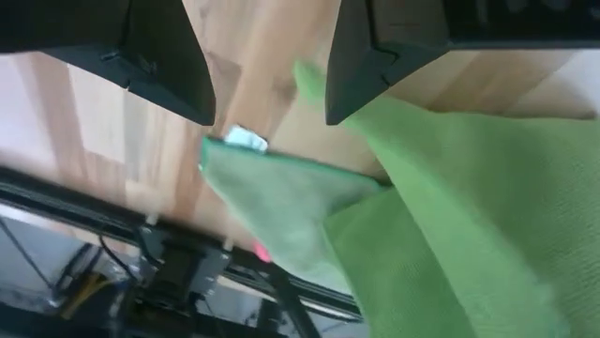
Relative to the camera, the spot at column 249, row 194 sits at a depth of 12.1 inches.
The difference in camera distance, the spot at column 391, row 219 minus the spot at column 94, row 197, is -5.6 inches.
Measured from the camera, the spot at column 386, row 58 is 2.4 inches away.
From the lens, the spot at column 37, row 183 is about 15.0 inches away.
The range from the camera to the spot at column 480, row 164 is 7.1 inches.
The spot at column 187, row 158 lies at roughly 12.1 inches from the camera.
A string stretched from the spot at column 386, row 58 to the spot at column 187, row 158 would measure 11.0 inches.
